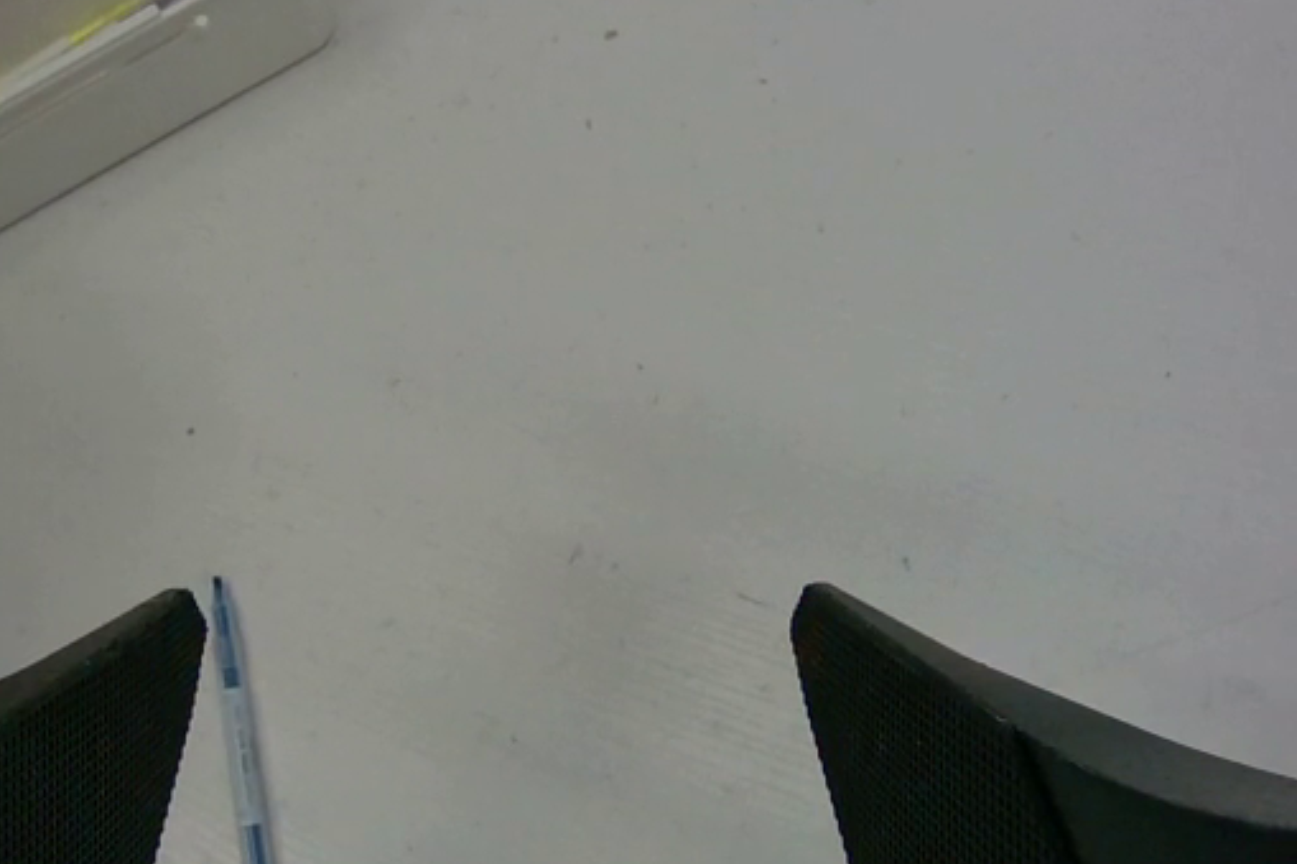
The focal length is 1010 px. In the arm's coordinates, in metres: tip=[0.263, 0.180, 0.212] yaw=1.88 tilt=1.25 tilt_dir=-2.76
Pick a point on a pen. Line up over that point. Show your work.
Pen: pixel (245, 776)
Going straight down, the gripper lands at: (635, 737)
Gap right in the picture ~ -0.137 m
Gap up in the picture ~ -0.011 m
Picture right, in the arm's axes = (cos(yaw), sin(yaw)) = (cos(1.88), sin(1.88)) = (-0.304, 0.953)
Picture up, in the arm's axes = (-sin(yaw), cos(yaw)) = (-0.953, -0.304)
Move = gap right * picture right + gap up * picture up = -0.137 * (-0.304, 0.953) + (-0.011) * (-0.953, -0.304) = (0.052, -0.127) m
Target = tip + move = (0.263, 0.180) + (0.052, -0.127) = (0.315, 0.053) m
Distance to move = sqrt(0.052**2 + (-0.127)**2) = 0.137 m
Lined up already (within 0.02 m)? 0.137 >= 0.02, so no
